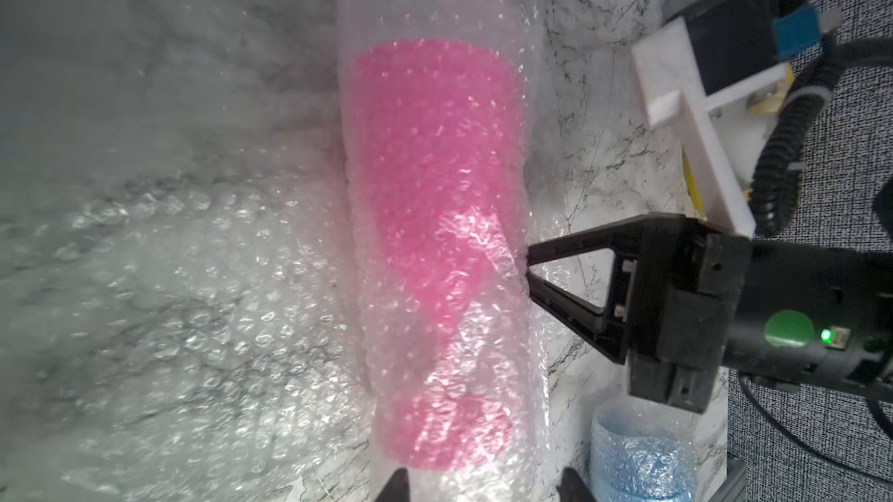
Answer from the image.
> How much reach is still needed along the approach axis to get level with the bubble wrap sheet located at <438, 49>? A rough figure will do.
10 cm.
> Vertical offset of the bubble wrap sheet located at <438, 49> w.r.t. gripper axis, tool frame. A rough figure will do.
11 cm up.
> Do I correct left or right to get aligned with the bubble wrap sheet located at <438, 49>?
Left.
